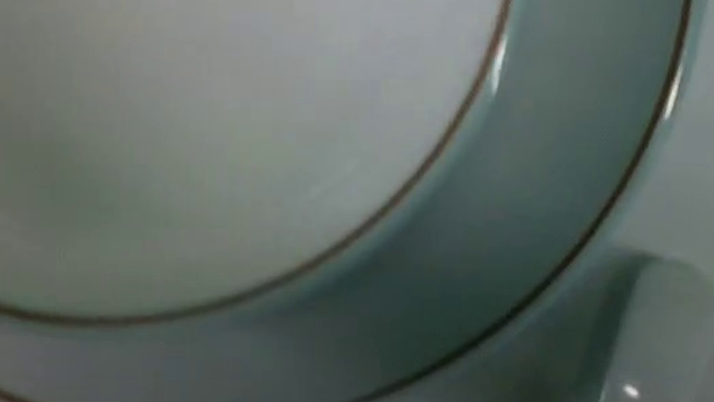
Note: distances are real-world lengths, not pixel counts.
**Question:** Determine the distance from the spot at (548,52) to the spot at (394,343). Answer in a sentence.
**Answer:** Measured point to point, the spot at (548,52) and the spot at (394,343) are 6.2 centimetres apart.

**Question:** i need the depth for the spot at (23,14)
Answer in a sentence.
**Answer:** The z-distance from the camera to the spot at (23,14) is 24.3 centimetres.

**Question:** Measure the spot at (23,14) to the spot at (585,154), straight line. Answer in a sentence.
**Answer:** Taking depth into account, the spot at (23,14) and the spot at (585,154) are 10.9 centimetres apart.

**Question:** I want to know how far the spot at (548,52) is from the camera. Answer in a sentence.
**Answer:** From the viewpoint of this photo, the spot at (548,52) is 22.2 centimetres away.

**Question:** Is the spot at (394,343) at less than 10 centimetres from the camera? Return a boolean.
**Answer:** False

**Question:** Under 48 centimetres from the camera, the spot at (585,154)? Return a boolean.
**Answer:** True

